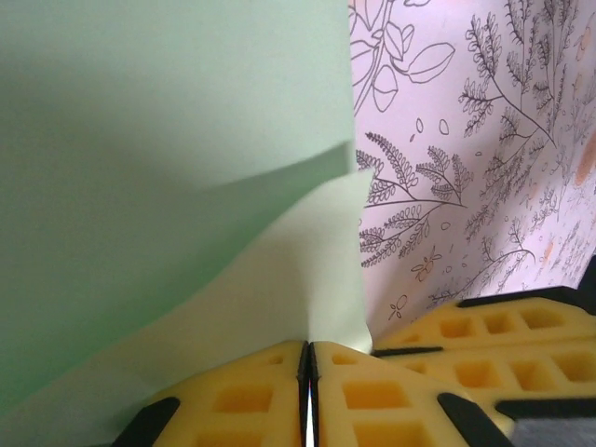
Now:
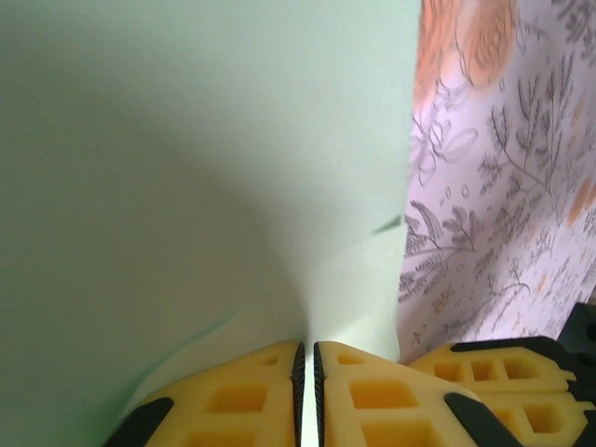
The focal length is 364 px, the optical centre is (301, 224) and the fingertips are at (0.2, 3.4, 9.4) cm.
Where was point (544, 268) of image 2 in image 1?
[550, 233]
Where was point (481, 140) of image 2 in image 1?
[461, 60]
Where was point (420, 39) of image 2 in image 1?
out of view
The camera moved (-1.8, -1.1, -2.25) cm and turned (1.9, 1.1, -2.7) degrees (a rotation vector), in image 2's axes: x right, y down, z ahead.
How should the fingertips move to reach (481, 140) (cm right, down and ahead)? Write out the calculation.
Match in image 1: (461, 60)
Lens distortion: small
Corrected for the turn = (461, 60) rotated by (-1.9, -1.1, 2.7) degrees = (458, 83)
Disparity in y = 83 − 140 = -57 px
Pixels from centre = 83 − 224 = -141 px
Depth = (focal length × move down − pixels from centre × move ahead) / disparity = (364 × (-1.1) − (-141) × (-2.25)) / (-57) = (-400.4 − 317.25) / (-57) = -717.65 / (-57) = 12.6 cm
Right of the camera = (x − centre x) × depth / focal length = (481 − 301) × 12.6 / 364 = 6.2 cm
Down from the camera = (y − centre y) × depth / focal length = (140 − 224) × 12.6 / 364 = -2.9 cm
Offset = (right, down, depth) − fingertips = (6.2, -2.9, 12.6) − (0.2, 3.4, 9.4) = (6.0, -6.3, 3.2) cm
Is that point where the fingertips would close? no
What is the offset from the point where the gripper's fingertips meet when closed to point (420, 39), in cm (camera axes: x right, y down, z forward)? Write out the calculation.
Match in image 1: out of view, so can't triangulate
Depth by eye ≈ 8.5 cm
Right of the camera = (x − centre x) × depth / focal length = (420 − 301) × 8.5 / 364 = 2.8 cm
Down from the camera = (y − centre y) × depth / focal length = (39 − 224) × 8.5 / 364 = -4.3 cm
Offset = (right, down, depth) − fingertips = (2.8, -4.3, 8.5) − (0.2, 3.4, 9.4) = (2.6, -7.7, -0.9) cm
Is that point where the fingertips would close? no
